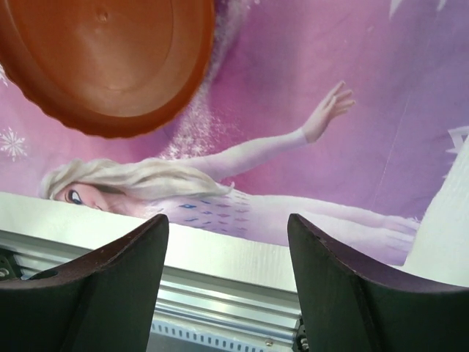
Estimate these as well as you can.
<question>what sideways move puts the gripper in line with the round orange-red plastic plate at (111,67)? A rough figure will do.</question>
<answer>Just about 0.09 m to the left.</answer>
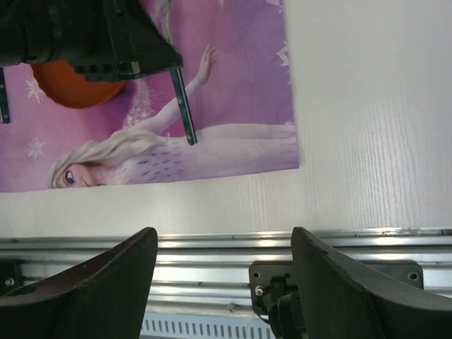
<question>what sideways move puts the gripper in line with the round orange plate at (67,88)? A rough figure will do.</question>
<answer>Just about 0.23 m to the left.</answer>
